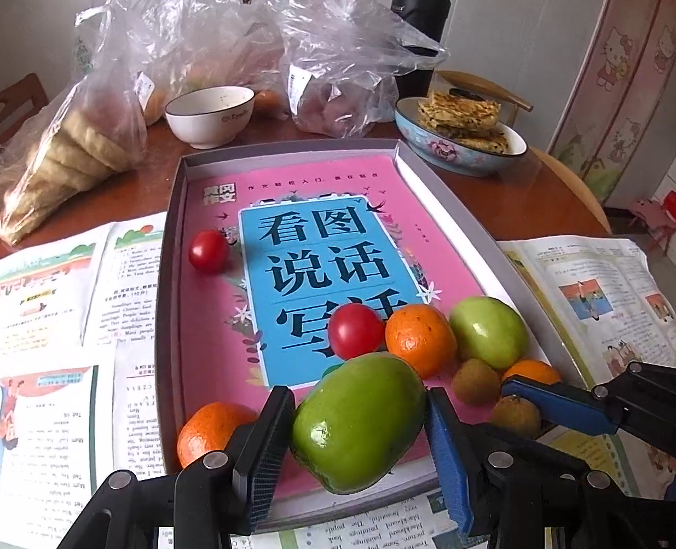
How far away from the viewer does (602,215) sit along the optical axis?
442 mm

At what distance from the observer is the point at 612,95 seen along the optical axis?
112.7 centimetres

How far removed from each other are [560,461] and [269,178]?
0.311 meters

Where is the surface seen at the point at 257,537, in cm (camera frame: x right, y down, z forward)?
(-4.2, 12.6, 12.4)

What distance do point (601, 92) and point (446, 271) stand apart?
69.61 inches

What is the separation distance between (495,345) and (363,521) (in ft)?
0.385

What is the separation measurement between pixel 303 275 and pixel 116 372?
14.3cm

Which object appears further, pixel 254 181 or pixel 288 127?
pixel 288 127

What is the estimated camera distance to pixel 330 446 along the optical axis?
85 millimetres

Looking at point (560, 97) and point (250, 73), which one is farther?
point (560, 97)

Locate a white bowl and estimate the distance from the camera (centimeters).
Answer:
(210, 114), 32.4 centimeters

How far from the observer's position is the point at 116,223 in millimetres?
275

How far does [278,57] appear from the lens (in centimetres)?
39.7

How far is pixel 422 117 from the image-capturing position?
1.364 ft

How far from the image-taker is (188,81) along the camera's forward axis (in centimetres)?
37.4

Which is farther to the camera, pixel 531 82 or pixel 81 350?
pixel 531 82

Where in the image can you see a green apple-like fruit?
(358, 420)

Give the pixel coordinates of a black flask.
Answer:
(420, 15)

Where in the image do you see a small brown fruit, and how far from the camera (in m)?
(475, 381), 0.161 m

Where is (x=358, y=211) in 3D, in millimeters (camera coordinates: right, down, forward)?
(17, -55, 289)

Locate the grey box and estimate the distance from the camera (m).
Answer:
(171,283), 0.199 m

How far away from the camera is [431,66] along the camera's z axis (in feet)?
1.162
